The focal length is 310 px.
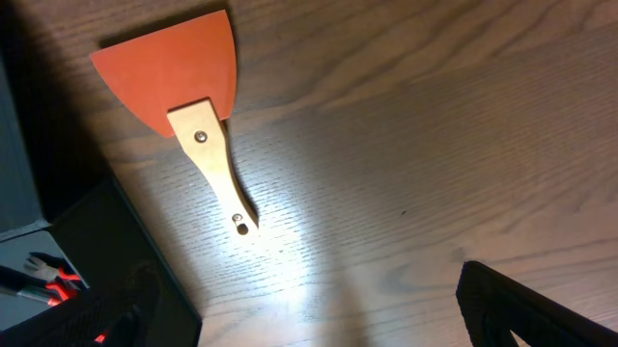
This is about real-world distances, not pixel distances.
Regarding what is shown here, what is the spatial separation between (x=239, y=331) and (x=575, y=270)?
1.253 feet

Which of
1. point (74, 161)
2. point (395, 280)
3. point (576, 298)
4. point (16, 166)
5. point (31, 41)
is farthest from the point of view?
point (576, 298)

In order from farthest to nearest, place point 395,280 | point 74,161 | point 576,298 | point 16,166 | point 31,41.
point 576,298 > point 395,280 > point 74,161 > point 31,41 > point 16,166

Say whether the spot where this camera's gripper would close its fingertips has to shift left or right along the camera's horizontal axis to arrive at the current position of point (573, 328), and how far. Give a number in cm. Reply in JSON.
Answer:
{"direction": "right", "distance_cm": 5.0}

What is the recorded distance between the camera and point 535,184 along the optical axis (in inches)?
11.89

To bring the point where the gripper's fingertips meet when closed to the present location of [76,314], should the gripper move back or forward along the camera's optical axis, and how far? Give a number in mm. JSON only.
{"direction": "back", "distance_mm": 31}

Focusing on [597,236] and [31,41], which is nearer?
[31,41]

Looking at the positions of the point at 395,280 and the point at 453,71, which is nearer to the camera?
the point at 453,71

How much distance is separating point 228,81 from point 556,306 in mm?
218

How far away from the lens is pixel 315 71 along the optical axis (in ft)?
0.80

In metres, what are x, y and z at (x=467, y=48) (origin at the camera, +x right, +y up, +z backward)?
(0.129, 0.098, -0.247)

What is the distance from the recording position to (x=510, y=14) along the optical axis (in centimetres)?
24.1

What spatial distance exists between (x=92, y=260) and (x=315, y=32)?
0.23 m

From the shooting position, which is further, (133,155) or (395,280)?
(395,280)

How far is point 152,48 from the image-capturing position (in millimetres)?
216

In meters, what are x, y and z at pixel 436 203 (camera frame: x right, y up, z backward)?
(0.125, -0.030, -0.300)

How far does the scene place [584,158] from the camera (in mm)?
296

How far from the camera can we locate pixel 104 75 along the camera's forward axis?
21.8 centimetres

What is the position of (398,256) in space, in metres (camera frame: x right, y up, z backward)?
(0.094, -0.087, -0.319)

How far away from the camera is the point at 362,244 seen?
0.31 metres

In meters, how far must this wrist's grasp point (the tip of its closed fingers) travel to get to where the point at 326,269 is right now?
0.23

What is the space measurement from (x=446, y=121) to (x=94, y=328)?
273mm

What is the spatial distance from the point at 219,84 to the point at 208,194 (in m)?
0.10

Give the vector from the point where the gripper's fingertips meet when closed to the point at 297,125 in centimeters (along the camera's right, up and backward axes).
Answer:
(-0.7, 7.3, -16.3)

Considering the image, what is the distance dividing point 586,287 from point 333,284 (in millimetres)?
302

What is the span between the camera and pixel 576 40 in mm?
253

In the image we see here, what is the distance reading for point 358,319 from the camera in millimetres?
348
